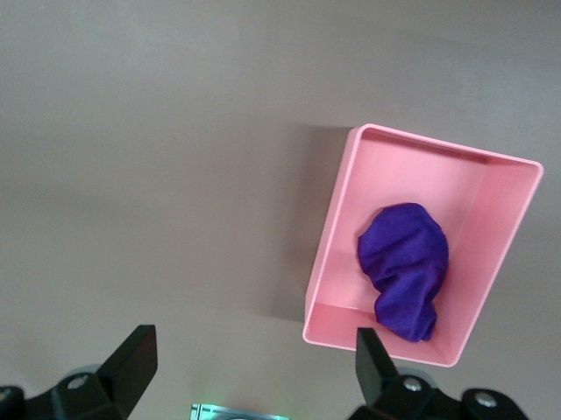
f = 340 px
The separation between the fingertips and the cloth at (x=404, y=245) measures 0.425 m.
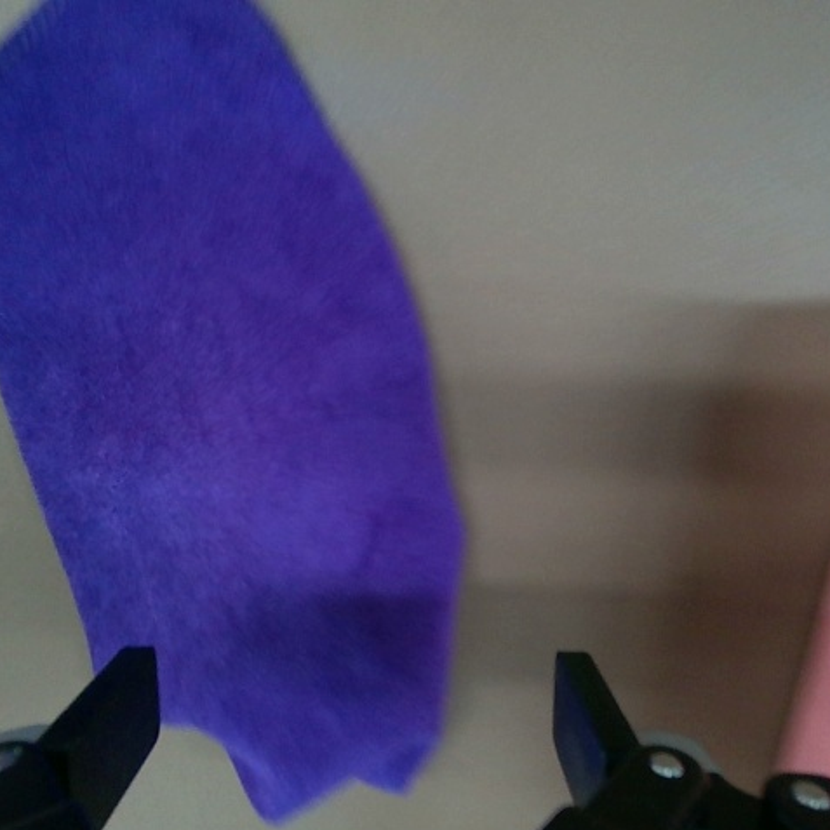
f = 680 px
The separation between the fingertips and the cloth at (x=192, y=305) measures 0.120 m.
